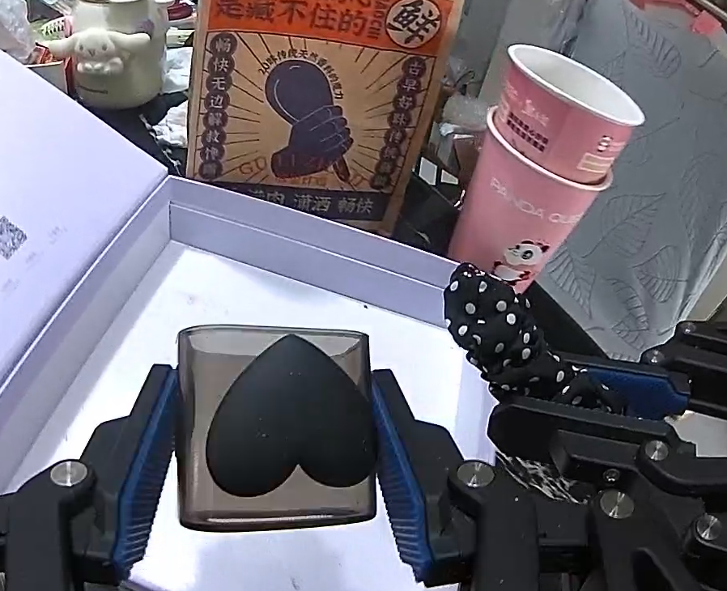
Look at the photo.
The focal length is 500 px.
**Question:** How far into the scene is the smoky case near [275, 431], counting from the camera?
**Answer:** 9.0cm

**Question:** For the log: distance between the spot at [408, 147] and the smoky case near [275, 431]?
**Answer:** 25.9cm

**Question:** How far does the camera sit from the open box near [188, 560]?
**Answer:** 20.0cm

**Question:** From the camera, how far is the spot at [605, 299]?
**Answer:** 77.3cm

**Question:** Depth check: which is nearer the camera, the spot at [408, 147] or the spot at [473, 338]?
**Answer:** The spot at [473, 338]

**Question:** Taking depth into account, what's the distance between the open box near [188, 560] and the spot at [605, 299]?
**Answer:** 76.0cm

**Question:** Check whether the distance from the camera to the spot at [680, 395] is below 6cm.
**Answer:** No

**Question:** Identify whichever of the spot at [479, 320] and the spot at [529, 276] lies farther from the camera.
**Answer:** The spot at [529, 276]

